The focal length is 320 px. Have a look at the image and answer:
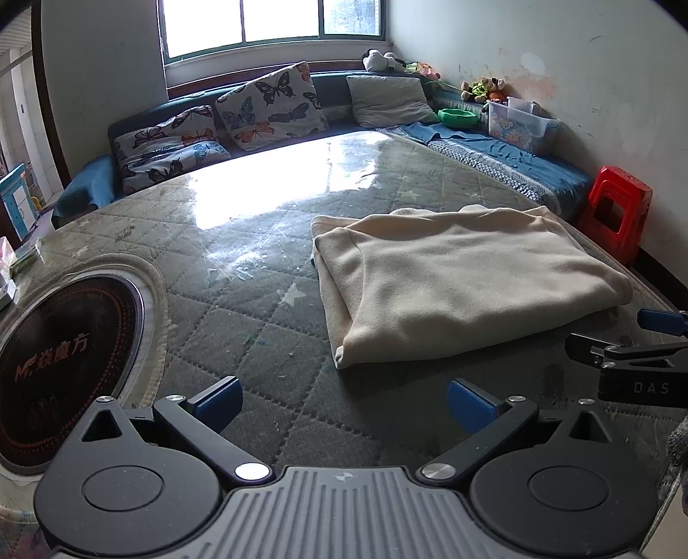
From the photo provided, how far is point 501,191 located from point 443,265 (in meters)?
0.25

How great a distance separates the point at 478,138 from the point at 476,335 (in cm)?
192.0

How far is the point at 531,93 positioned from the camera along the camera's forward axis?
150.4 cm

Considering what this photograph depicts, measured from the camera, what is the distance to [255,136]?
158.8cm

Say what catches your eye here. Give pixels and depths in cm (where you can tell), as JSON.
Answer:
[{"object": "cream garment", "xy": [464, 284], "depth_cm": 21.7}, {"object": "round black cooktop", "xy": [60, 365]}]

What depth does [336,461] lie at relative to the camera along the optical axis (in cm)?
15.4

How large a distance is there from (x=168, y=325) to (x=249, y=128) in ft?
5.78

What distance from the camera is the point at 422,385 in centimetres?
18.8

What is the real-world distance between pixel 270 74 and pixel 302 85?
214 mm

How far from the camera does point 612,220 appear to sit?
1.21 m

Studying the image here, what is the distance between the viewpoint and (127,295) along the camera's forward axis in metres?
0.26

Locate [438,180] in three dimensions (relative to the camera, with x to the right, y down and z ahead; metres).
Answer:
(0.127, -0.171, 0.410)

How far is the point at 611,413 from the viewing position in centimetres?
15.7

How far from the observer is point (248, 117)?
1.57 m

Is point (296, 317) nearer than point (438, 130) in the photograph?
Yes

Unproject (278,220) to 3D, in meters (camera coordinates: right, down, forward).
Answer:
(-0.074, -0.089, 0.332)

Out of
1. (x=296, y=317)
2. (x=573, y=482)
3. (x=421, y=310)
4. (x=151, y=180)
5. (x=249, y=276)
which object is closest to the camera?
(x=573, y=482)

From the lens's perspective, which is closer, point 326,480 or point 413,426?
point 326,480
